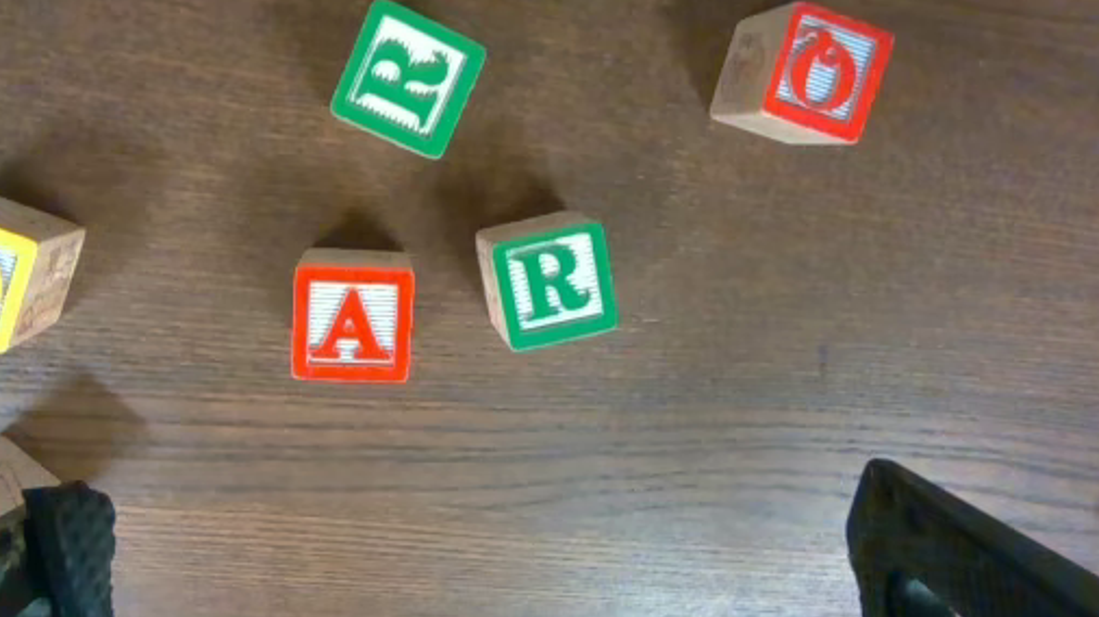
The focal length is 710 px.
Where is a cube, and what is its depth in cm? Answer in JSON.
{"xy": [809, 57], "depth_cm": 18.3}
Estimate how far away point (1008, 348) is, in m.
0.240
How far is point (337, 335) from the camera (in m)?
0.181
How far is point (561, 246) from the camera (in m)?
0.184
